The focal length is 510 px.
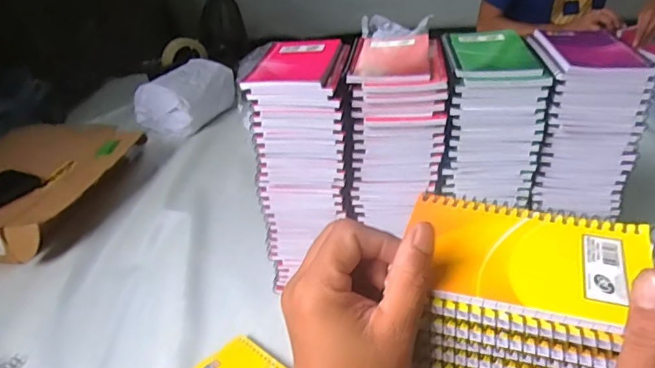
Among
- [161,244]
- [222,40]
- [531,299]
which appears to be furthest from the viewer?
[222,40]

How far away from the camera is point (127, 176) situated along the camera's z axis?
2.957 feet

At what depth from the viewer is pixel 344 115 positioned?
50.3cm

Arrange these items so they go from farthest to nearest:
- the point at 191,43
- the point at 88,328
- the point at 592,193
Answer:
1. the point at 191,43
2. the point at 88,328
3. the point at 592,193

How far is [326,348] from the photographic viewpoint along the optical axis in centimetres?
24.4

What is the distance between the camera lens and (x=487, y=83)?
1.582 ft

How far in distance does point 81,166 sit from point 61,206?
5.06 inches

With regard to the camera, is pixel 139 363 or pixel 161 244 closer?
pixel 139 363

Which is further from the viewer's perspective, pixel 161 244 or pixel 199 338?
pixel 161 244

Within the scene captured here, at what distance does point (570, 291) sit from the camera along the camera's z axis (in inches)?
9.72

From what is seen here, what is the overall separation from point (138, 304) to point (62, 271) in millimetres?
155

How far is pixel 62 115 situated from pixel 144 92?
0.22 meters

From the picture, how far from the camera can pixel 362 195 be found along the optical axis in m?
0.55

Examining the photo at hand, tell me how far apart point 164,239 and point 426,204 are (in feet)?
1.72

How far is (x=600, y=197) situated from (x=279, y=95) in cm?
35.5

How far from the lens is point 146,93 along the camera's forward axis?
100.2 centimetres

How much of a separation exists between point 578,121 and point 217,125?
721 mm

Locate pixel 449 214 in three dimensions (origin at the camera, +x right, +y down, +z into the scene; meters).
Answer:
(0.074, 0.019, 0.305)

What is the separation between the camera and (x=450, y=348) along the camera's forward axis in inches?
10.52

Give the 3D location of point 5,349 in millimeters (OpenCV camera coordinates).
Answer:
(-369, 191, 598)

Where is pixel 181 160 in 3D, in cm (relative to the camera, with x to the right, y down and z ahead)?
(-27.2, -4.4, 95.8)

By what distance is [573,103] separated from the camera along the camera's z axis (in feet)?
1.59

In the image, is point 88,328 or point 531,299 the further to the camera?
point 88,328
